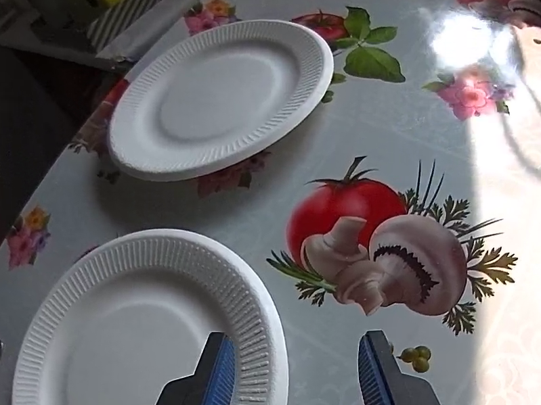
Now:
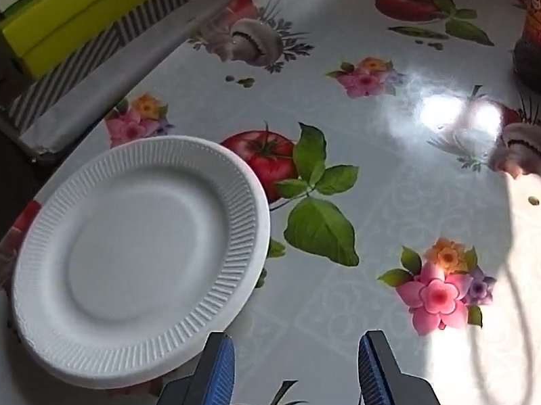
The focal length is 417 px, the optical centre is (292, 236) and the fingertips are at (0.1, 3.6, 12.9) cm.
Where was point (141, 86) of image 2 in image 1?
out of view
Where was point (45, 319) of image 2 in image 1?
[142, 149]
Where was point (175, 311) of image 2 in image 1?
[256, 123]
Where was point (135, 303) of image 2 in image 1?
[224, 124]
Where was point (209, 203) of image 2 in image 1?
[283, 57]
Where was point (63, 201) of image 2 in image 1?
[152, 74]
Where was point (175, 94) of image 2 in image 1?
out of view
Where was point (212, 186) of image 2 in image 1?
[285, 47]
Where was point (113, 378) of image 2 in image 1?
[210, 164]
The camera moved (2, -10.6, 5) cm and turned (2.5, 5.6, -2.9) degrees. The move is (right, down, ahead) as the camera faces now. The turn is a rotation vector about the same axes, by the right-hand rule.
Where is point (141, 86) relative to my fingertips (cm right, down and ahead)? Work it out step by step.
In image 1: out of view, so can't triangulate
Estimated depth ~ 30.0 cm
Right of the camera ~ -12.0 cm
Down from the camera ~ -11.9 cm
Offset = (right, down, depth) - fingertips = (-12.0, -11.9, 30.0) - (0.1, 3.6, 12.9) = (-12.1, -15.5, 17.1) cm
If I closed now, would that point be between the fingertips? no
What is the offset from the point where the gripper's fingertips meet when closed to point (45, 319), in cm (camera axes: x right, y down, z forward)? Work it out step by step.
In image 1: (142, 149)
Lens distortion: too large to triangulate
Estimated depth ~ 21.7 cm
Right of the camera ~ -14.9 cm
Down from the camera ~ 5.1 cm
Offset = (right, down, depth) - fingertips = (-14.9, 5.1, 21.7) - (0.1, 3.6, 12.9) = (-15.0, 1.5, 8.8) cm
If I closed now, would that point be between the fingertips? no
